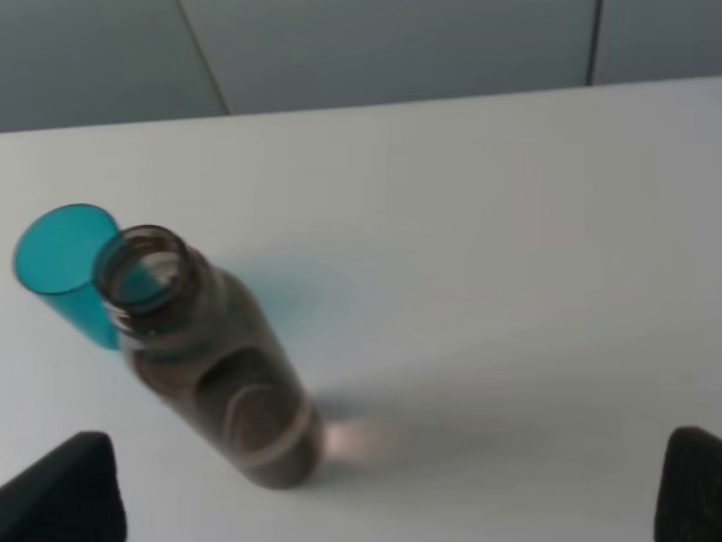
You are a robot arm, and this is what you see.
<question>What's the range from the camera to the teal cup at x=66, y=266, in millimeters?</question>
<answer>492 millimetres</answer>
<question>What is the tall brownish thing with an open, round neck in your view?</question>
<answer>A bottle</answer>
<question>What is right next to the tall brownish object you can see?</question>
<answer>A teal cup</answer>
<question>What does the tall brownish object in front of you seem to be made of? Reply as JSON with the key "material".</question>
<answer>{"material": "plastic"}</answer>
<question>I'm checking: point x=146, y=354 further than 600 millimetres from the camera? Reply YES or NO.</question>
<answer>NO</answer>
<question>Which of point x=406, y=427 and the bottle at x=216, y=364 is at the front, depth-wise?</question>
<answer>The bottle at x=216, y=364</answer>
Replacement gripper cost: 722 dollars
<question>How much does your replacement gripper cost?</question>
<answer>The replacement gripper costs 722 dollars.</answer>
